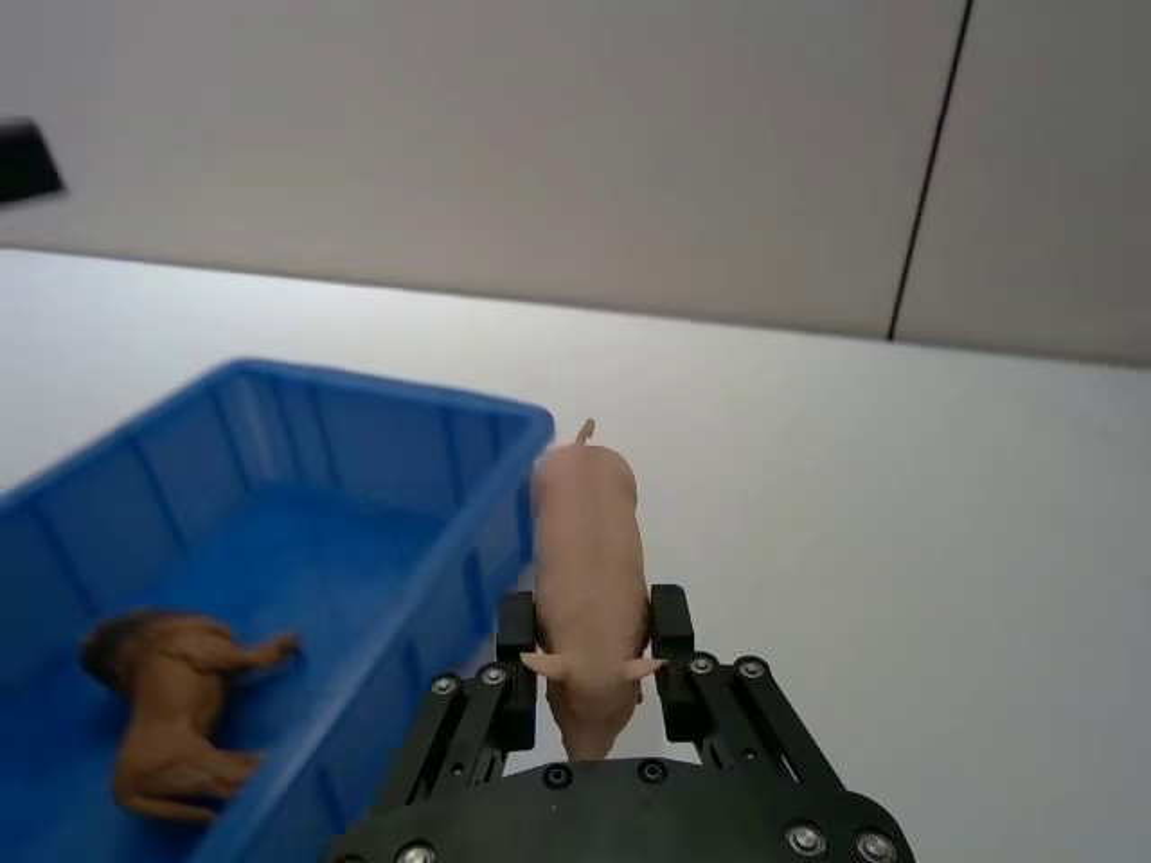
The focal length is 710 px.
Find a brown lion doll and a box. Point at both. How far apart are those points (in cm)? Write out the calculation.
Brown lion doll: at (171, 712), depth ≈ 22.8 cm
Box: at (360, 441), depth ≈ 35.0 cm
Offset across the image ≈ 9.1 cm
Depth offset = 35.0 − 22.8 = 12.2 cm
Total distance = √(offset across the image² + depth offset²) = √(9.1² + 12.2²) = 15.2 cm
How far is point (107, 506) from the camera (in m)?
0.293
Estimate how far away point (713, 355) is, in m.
0.506
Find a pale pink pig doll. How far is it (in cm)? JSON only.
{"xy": [590, 538], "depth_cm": 17.1}
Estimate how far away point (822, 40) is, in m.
0.439
